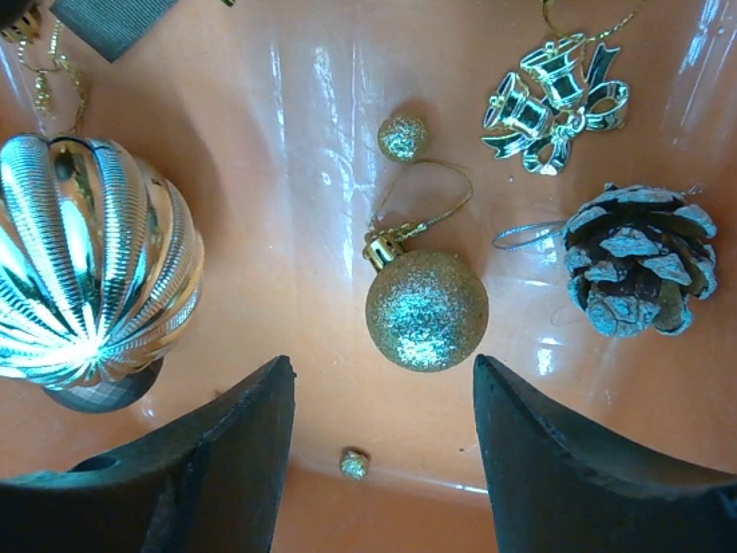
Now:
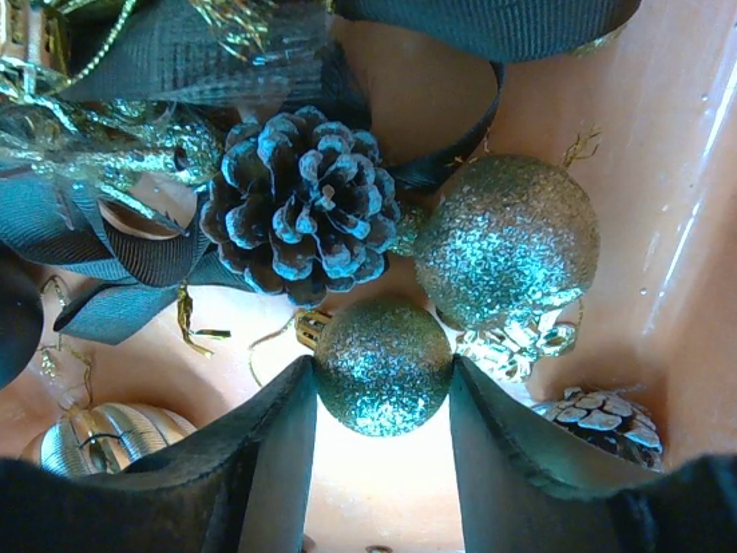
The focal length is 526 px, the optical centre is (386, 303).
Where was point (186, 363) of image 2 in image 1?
[183, 108]
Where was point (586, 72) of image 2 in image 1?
out of view
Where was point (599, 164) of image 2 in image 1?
out of view
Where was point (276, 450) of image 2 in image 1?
on the gripper
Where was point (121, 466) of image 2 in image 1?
[84, 169]
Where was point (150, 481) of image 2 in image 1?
on the gripper
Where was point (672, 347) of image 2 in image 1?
out of view
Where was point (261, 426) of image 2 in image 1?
on the gripper
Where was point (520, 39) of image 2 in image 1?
out of view
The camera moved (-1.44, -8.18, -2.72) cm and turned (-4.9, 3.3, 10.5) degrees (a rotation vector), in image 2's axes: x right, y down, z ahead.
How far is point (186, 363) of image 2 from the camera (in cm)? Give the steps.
Same point in image 1: (183, 108)
Lens distortion: small
With the camera's turn undone = (183, 108) rotated by (4.9, -3.3, -10.5) degrees = (101, 96)
Parallax in y = 96 - 363 = -267 px
Pixels from centre = 96 - 303 = -207 px
Depth = (focal length * move down - pixels from centre * move ahead) / parallax = (526 * (-8.18) - (-207) * (-2.72)) / (-267) = (-4302.68 - 563.04) / (-267) = -4865.72 / (-267) = 18.2 cm
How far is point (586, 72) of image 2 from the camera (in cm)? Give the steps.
Same point in image 1: out of view, so can't triangulate
Estimated depth ~ 10.9 cm
